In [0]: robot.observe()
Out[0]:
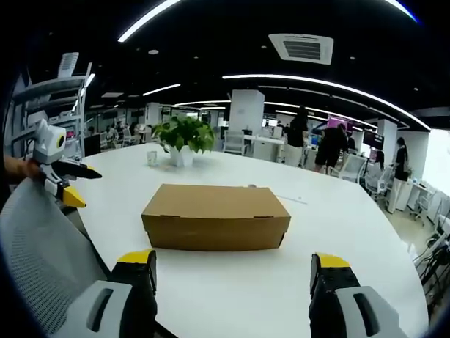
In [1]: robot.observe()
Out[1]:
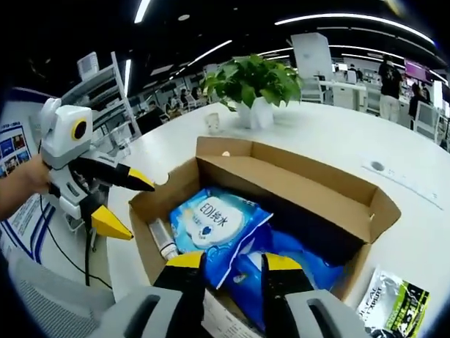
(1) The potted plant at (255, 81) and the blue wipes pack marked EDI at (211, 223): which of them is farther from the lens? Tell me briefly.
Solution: The potted plant, I'd say.
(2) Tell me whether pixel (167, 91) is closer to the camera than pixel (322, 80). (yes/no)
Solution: no
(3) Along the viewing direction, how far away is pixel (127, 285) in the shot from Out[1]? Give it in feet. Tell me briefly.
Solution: 0.6 feet or so.
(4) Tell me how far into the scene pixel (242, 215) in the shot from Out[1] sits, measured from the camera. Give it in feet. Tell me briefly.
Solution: Estimated at 0.6 feet.
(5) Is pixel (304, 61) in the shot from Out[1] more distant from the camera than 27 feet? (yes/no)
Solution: no
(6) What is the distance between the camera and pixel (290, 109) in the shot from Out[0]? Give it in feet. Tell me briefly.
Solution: Maybe 18.3 feet.
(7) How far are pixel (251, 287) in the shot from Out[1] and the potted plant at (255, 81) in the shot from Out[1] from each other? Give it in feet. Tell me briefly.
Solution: Best guess: 1.7 feet.
